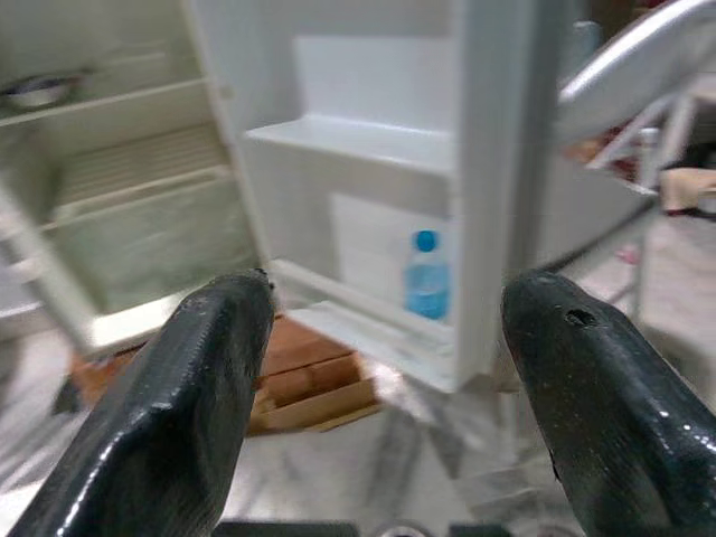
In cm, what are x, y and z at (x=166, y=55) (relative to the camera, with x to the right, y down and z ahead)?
(-33.2, -36.7, 78.1)

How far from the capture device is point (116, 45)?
0.895m

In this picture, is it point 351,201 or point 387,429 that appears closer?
point 351,201

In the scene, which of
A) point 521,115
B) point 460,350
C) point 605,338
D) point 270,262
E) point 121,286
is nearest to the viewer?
point 605,338

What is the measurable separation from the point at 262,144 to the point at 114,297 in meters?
0.525

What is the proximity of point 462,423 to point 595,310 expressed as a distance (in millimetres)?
930

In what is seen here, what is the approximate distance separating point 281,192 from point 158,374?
632 mm

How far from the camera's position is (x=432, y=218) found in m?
0.557

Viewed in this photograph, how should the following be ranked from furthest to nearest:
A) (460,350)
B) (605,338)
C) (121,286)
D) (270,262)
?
(121,286)
(270,262)
(460,350)
(605,338)

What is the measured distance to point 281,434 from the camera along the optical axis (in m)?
0.957

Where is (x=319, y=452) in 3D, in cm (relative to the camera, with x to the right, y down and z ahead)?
(-7.9, 37.3, 91.8)

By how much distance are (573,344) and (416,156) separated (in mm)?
424

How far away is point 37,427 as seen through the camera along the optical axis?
3.440ft

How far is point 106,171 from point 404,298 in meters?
0.667

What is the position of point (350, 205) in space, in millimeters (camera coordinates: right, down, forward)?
(-11, -91, 660)

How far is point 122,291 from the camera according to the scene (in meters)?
0.923

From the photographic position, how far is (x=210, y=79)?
0.564 m

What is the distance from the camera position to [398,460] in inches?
35.08

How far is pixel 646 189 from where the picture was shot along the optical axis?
0.858 metres

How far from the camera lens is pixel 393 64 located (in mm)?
484

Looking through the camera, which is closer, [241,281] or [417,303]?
[241,281]

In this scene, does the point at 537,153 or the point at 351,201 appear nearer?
the point at 537,153
